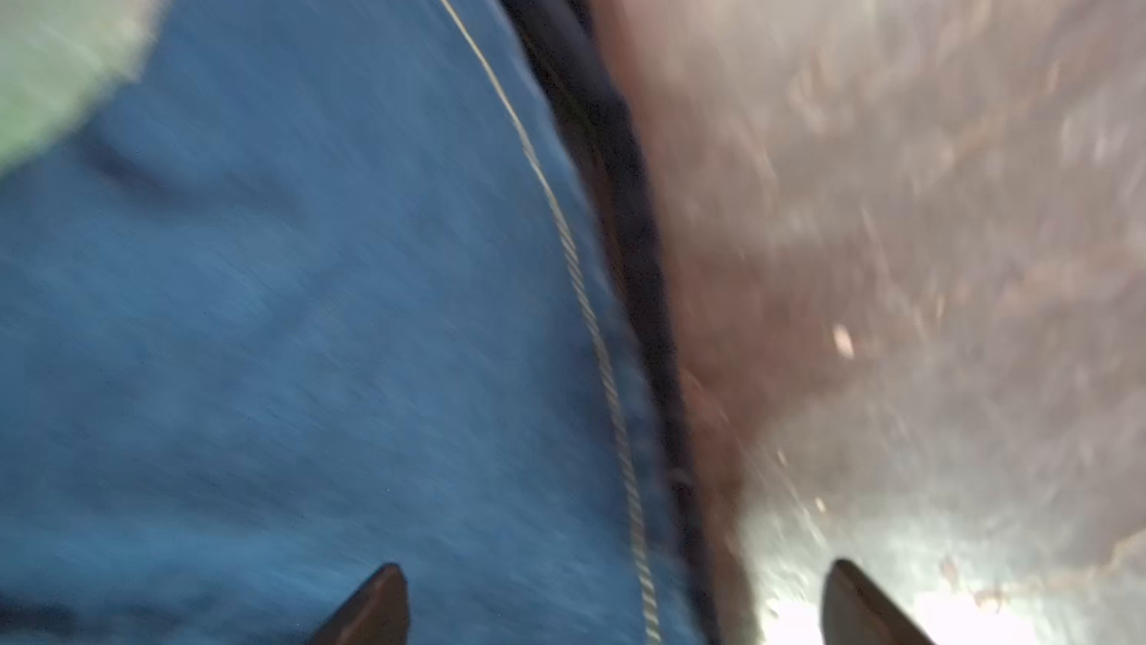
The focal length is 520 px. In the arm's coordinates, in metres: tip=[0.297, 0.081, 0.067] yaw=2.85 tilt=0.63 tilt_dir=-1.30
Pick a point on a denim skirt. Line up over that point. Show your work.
Denim skirt: pixel (278, 328)
Where the gripper would land: (675, 500)
Offset right in the image ≈ -0.113 m
Offset up in the image ≈ 0.045 m
Image right, in the arm's axes = (cos(yaw), sin(yaw)) = (cos(2.85), sin(2.85)) = (-0.958, 0.287)
Image up, in the arm's axes = (-sin(yaw), cos(yaw)) = (-0.287, -0.958)
Move = offset right × image right + offset up × image up = -0.113 × (-0.958, 0.287) + 0.045 × (-0.287, -0.958) = (0.095, -0.076) m
Goal = tip + move = (0.297, 0.081) + (0.095, -0.076) = (0.392, 0.005) m
Distance to move = √(0.095² + (-0.076)²) = 0.122 m
Lined up to begin with (within 0.02 m)? 0.122 ≥ 0.02, so no
